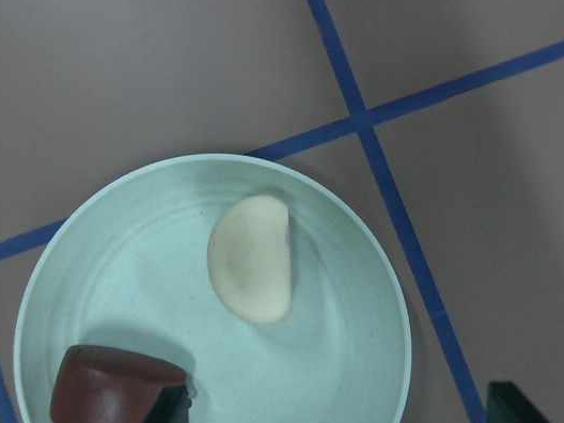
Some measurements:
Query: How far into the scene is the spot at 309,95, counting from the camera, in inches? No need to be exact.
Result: 11 inches
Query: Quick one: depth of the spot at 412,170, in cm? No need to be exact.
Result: 28 centimeters
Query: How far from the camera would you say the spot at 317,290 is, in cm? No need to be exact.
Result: 27 centimeters
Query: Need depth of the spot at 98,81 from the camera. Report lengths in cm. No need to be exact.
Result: 29 centimeters
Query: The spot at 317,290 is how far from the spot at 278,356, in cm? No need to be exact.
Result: 4 centimeters
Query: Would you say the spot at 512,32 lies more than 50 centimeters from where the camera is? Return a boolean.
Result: false
